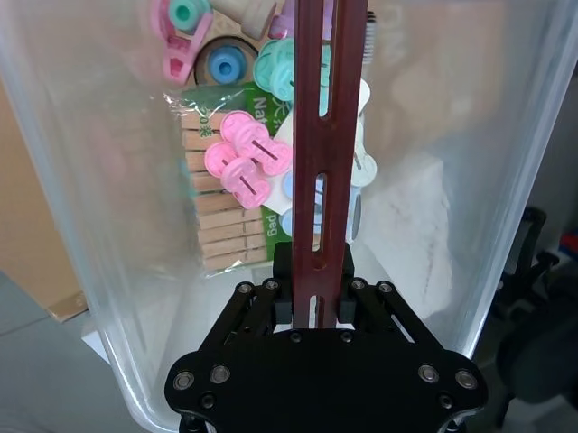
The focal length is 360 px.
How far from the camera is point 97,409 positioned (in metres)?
1.24

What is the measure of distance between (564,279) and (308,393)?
1.46 meters

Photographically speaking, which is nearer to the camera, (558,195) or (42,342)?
(42,342)

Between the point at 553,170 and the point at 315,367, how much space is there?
67.44 inches

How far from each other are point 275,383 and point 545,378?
1.50m

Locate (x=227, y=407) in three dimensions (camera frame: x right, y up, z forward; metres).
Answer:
(-0.017, -0.054, 0.101)

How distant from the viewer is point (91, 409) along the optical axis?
1234mm

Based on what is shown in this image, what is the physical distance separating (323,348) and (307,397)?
0.062ft

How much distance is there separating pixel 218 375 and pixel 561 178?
1.80 m

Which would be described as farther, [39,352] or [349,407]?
[39,352]

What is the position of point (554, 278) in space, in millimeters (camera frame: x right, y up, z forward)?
(943, -217, 1241)

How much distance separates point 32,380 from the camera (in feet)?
3.58

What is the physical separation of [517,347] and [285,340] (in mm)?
1295

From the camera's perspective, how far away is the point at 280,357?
0.12m

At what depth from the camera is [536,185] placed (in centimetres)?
143.6

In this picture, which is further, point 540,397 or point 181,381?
point 540,397

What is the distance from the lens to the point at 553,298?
46.63 inches

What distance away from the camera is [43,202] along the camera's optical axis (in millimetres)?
364

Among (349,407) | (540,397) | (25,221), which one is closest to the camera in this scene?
(349,407)

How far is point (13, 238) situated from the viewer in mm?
370

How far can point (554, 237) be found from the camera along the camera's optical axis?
167.0cm

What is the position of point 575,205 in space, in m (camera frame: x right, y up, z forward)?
(1.309, 0.053, 1.593)

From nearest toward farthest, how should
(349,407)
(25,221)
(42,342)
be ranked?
(349,407), (25,221), (42,342)
